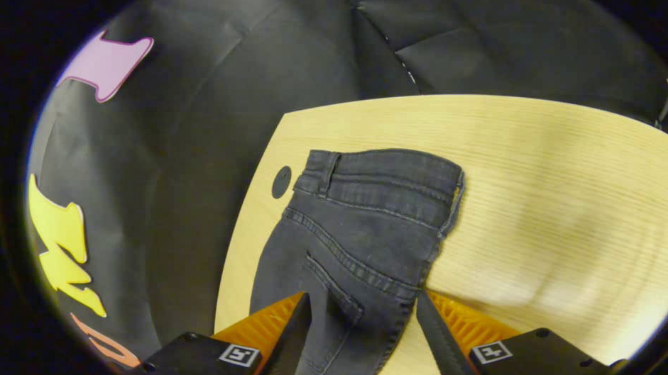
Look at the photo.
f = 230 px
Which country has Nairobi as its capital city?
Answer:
Kenya
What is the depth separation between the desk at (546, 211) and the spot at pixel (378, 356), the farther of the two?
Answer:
0.031 m
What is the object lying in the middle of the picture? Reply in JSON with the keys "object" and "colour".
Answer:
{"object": "jeans", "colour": "dark grey"}
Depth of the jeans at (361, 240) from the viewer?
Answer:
0.159 m
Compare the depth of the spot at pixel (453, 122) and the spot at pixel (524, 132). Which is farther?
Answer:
the spot at pixel (453, 122)
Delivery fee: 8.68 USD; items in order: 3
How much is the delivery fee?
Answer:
8.68 USD
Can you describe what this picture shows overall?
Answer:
A pair of dark folded jeans lies on a light wood-coloured tabletop, with two gripper fingers with orange parts reaching in from the bottom. Black sheeting fills the background, and colourful cut-out shapes in pink, yellow and orange are on the left.
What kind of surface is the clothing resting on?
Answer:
It is resting on a light tabletop with a wood-grain look.
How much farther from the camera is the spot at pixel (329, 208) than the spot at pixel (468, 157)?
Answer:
0.058 m
